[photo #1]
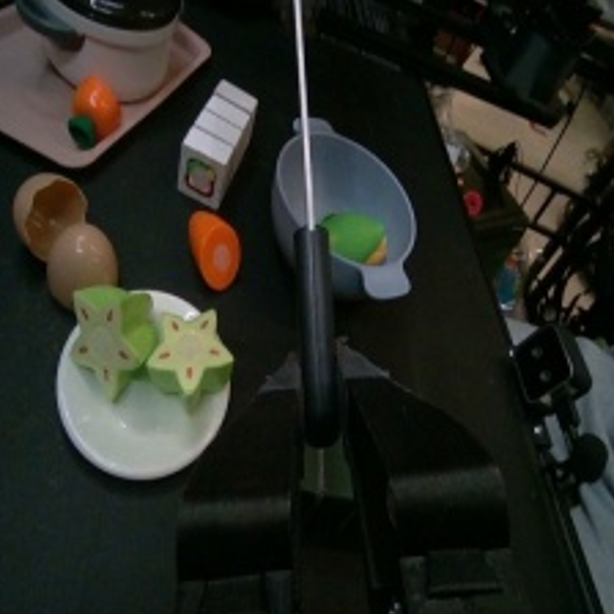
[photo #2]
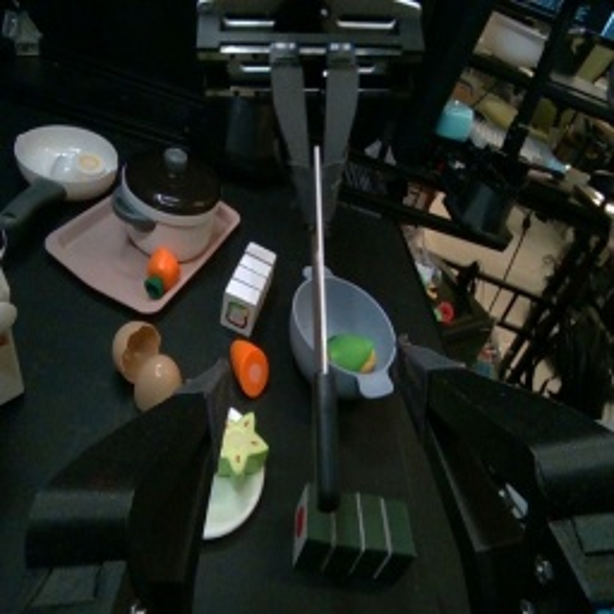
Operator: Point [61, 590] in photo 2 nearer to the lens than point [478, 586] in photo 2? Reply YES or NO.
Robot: YES
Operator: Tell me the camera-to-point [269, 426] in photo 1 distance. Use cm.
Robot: 9.4 cm or so.
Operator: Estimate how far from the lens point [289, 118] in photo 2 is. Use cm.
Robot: Around 23.6 cm.
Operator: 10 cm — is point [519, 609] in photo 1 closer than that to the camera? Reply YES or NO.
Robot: YES
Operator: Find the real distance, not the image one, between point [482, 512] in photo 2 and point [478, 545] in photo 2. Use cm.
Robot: Best guess: 0.8 cm.
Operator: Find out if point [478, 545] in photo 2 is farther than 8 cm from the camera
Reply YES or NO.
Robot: YES
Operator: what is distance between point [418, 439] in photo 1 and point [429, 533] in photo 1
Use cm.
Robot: Close to 1.5 cm.
